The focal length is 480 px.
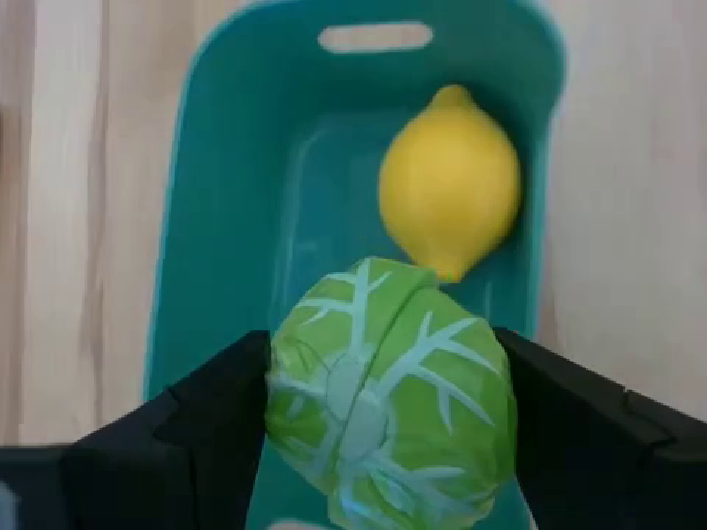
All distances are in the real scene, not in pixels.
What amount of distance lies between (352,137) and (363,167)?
13mm

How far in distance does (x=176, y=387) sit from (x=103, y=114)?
0.646 feet

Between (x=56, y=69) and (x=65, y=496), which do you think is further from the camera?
(x=56, y=69)

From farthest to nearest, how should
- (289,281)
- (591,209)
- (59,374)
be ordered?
1. (59,374)
2. (289,281)
3. (591,209)

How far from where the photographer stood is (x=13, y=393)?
0.724 ft

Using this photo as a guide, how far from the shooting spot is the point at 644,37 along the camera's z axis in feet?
0.541

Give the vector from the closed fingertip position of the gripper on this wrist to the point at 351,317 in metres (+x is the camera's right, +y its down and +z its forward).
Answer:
(-0.006, -0.010, -0.026)

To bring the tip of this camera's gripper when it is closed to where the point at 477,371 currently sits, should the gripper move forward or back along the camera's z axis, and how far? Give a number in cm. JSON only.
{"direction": "back", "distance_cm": 3.0}

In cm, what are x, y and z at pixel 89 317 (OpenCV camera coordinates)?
(-12.2, 2.4, 21.3)

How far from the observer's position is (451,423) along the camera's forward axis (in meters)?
0.075

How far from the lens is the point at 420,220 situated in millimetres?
140

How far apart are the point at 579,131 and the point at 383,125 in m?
0.068

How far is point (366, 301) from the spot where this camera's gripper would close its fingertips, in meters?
0.027

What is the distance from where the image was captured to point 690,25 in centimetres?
16.2

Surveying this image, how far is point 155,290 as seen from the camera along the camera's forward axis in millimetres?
136

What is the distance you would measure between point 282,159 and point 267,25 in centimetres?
5.5

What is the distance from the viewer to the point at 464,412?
0.076 meters

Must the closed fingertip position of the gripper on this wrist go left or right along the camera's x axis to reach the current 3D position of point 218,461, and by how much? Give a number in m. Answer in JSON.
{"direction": "left", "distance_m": 0.025}

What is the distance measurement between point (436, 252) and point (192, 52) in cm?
15.1

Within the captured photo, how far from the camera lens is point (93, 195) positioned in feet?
0.718

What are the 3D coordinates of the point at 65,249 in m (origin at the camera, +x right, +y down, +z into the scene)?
(-0.137, -0.007, 0.220)

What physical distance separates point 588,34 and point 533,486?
15.4 centimetres

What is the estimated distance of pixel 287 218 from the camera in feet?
0.623

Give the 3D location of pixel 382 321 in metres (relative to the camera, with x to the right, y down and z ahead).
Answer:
(0.005, 0.010, 0.082)

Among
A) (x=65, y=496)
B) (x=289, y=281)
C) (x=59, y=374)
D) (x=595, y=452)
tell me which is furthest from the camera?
(x=59, y=374)

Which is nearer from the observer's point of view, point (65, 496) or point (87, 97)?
point (65, 496)

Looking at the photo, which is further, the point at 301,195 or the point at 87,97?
the point at 87,97
